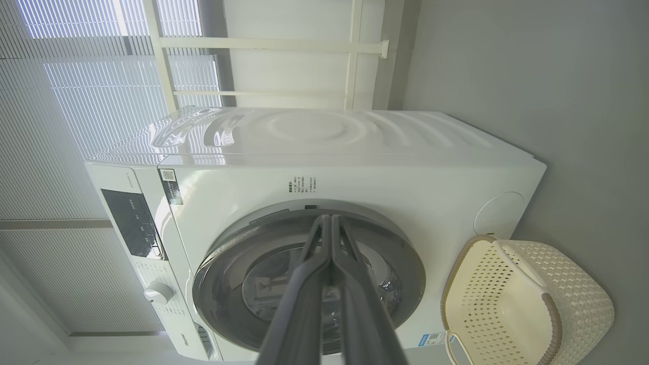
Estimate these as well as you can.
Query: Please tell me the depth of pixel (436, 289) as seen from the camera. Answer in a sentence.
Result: Pixel (436, 289) appears at a camera distance of 0.564 meters.
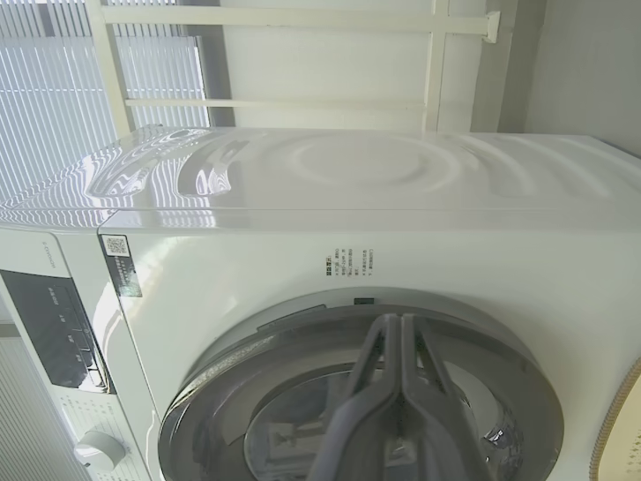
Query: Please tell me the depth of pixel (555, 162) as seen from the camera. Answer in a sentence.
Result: Pixel (555, 162) appears at a camera distance of 0.553 meters.
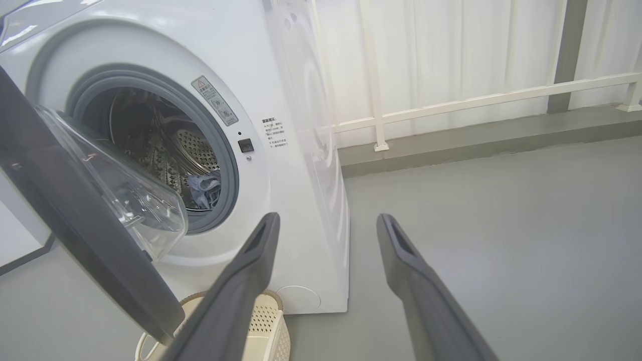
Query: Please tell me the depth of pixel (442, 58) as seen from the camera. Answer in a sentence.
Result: Pixel (442, 58) appears at a camera distance of 0.988 meters.
